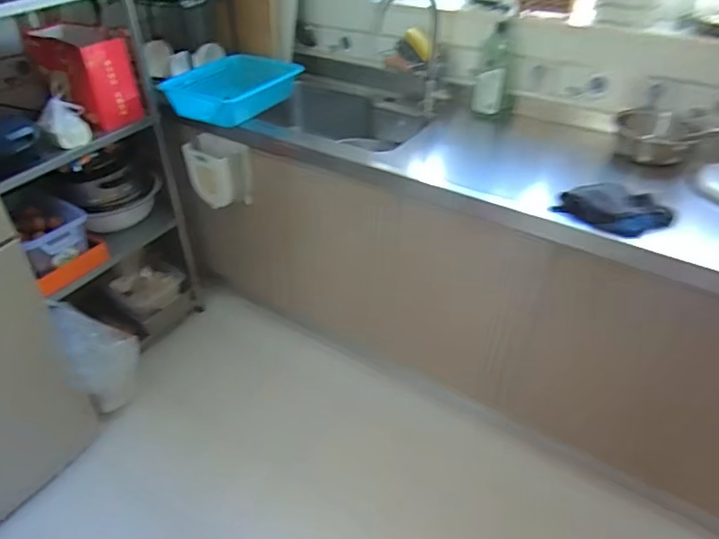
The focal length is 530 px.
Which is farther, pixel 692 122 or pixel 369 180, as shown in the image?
pixel 369 180

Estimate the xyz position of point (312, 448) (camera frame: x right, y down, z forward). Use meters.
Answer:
(-0.167, 0.622, 1.832)

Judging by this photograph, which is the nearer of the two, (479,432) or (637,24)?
(637,24)

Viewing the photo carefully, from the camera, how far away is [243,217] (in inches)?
74.98

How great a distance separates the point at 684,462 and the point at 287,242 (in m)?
1.443

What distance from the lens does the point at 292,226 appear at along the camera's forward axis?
6.507 ft

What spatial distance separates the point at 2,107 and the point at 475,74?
1406mm

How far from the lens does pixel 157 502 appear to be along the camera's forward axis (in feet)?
4.946

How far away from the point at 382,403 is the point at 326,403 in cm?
20.5

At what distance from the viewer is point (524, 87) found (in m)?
1.519

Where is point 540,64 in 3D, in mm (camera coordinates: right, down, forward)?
(495, -564, 1484)

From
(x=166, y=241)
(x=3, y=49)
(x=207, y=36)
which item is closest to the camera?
(x=3, y=49)

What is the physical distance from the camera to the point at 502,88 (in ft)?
4.814

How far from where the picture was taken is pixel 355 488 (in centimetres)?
183.8

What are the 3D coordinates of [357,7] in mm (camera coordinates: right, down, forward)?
(-10, -842, 1703)

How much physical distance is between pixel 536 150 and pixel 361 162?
21.53 inches

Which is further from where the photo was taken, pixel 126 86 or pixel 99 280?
pixel 99 280

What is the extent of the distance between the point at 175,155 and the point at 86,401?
80.2 centimetres

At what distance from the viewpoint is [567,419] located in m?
1.810

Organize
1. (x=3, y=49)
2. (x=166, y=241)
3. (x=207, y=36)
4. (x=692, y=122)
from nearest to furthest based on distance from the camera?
(x=692, y=122) → (x=3, y=49) → (x=207, y=36) → (x=166, y=241)

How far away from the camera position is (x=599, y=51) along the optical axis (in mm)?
1427

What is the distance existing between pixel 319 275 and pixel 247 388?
0.548 metres

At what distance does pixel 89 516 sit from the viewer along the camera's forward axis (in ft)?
4.552
